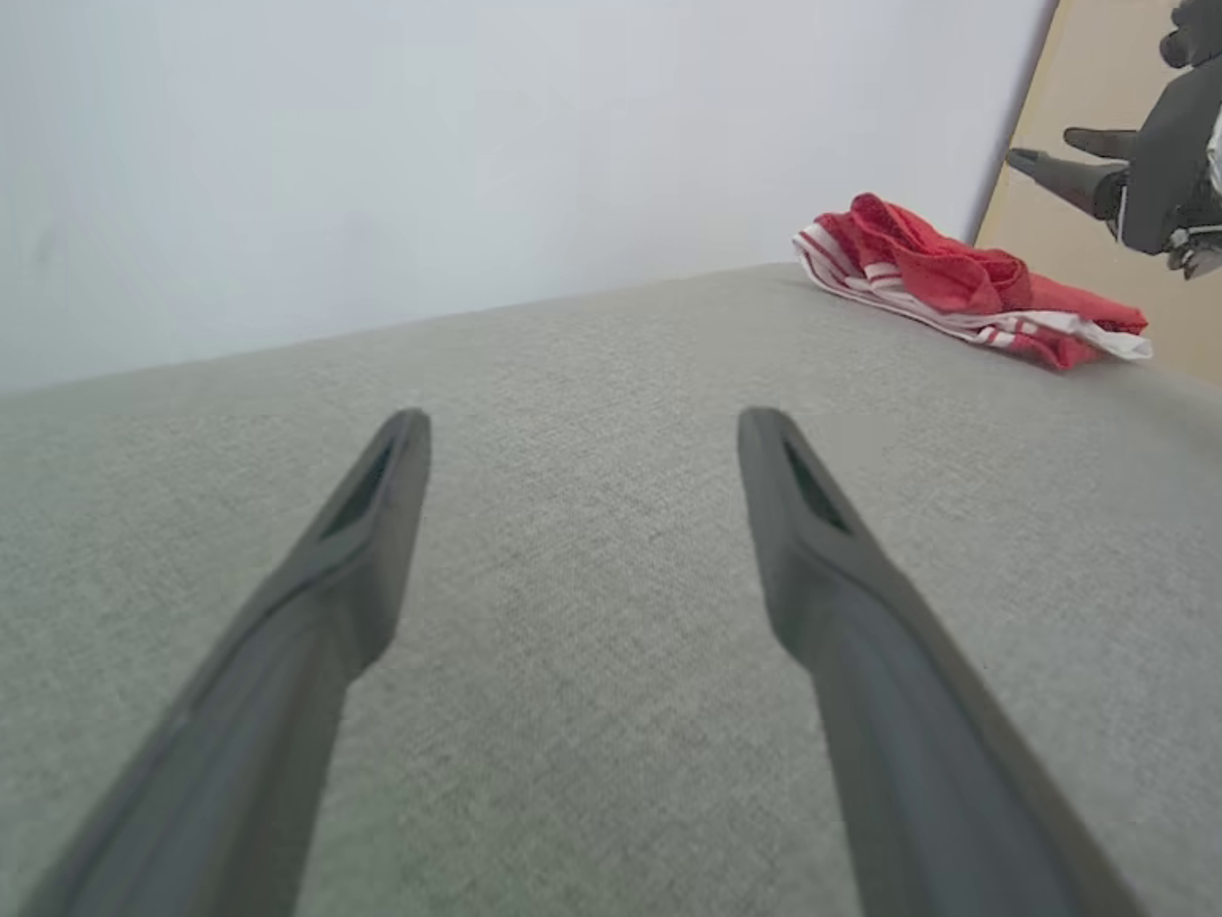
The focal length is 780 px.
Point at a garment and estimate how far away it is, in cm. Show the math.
Pixel: (959, 282)
Opposite edges: (809, 225), (1126, 358)
Span in the image = sqrt((1126 - 809)**2 + (358 - 225)**2) = 344 px
Real span ~ 19.9 cm
Distance = focal length * real span / span in the image = 780 * 19.9 / 344 = 45.1 cm
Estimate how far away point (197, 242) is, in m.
0.43
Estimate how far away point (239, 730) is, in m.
0.06
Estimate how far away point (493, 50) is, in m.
0.50
